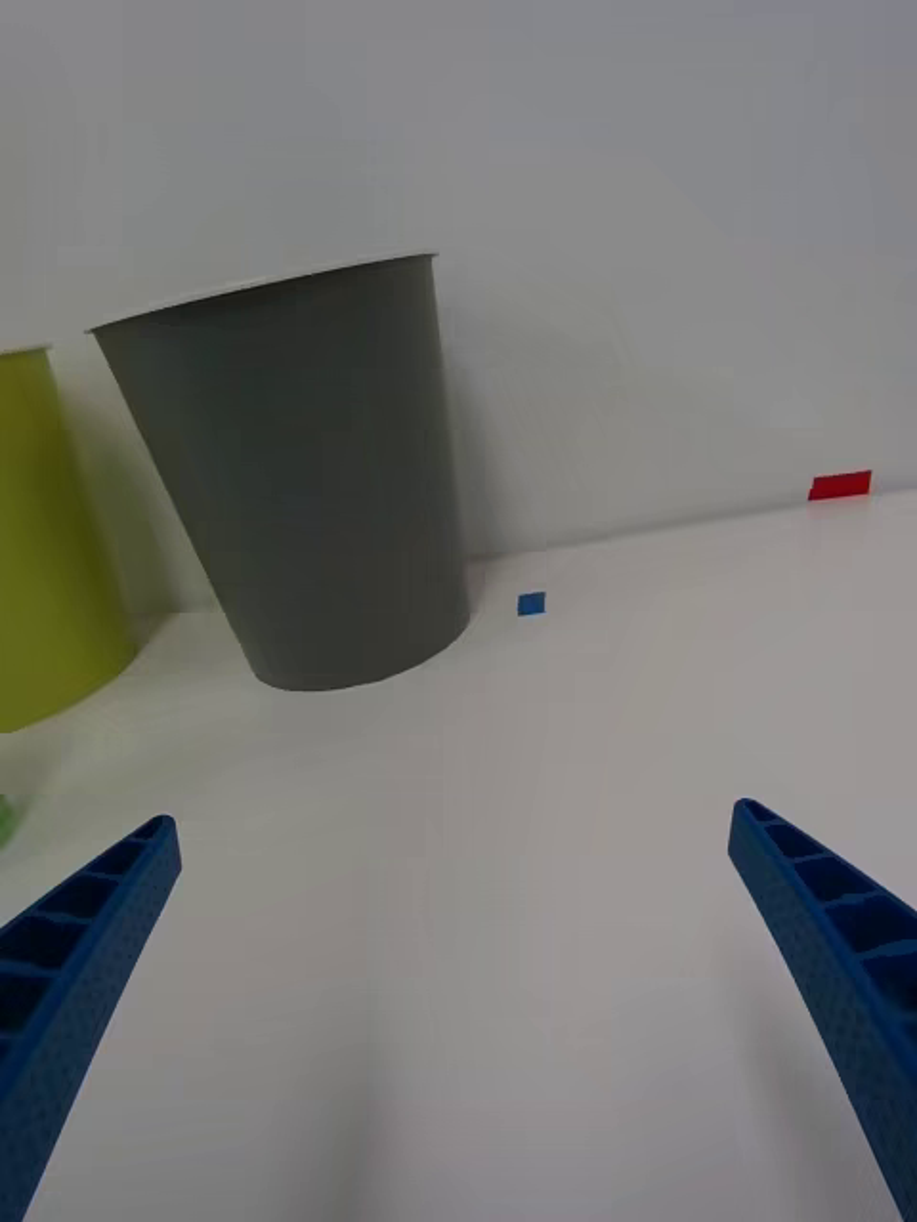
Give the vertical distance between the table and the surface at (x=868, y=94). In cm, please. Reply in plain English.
It's 26.4 cm up.
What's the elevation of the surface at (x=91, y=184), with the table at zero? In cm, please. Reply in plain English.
Its height is 32.3 cm.
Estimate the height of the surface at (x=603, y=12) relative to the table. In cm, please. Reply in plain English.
It's 34.2 cm up.
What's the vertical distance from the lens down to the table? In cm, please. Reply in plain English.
It's 21.2 cm up.
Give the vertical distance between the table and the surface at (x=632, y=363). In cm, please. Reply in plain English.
Its height is 12.9 cm.
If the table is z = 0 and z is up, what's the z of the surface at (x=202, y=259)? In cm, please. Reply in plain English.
Its height is 26.1 cm.
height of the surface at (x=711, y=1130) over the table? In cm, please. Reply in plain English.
Its height is 0.0 cm.
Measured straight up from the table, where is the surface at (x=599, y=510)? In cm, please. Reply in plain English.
Its height is 2.1 cm.
